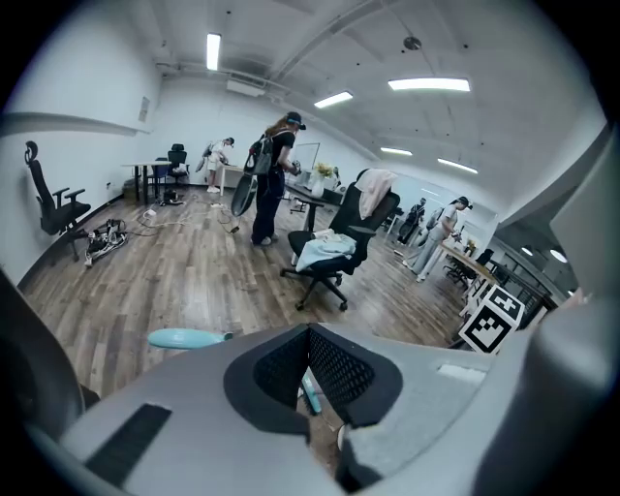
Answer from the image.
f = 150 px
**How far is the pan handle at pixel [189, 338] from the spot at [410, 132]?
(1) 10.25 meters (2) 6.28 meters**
2

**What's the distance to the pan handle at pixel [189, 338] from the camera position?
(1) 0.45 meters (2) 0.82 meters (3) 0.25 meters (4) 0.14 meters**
4

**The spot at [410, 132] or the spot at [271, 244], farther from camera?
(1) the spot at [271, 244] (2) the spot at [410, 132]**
2

